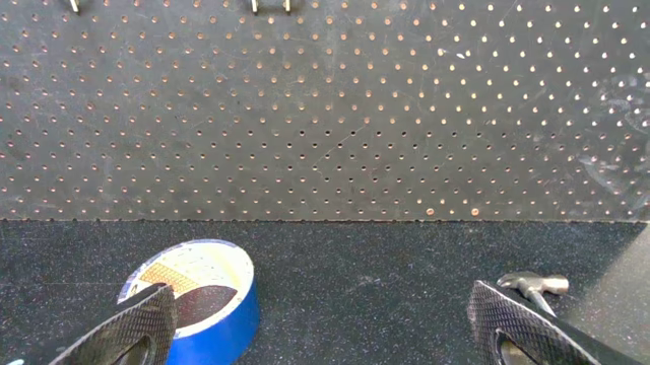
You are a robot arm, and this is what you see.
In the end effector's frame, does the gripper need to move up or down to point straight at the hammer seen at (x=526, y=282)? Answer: down
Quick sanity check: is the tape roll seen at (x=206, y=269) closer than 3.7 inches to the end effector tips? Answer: No.
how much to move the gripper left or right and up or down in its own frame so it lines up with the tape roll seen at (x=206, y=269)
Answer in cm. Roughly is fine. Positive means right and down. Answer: (-10, +12)
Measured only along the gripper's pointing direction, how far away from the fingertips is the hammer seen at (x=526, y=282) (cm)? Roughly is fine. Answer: 13
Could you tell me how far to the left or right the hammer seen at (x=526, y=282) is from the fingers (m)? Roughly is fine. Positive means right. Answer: +0.17
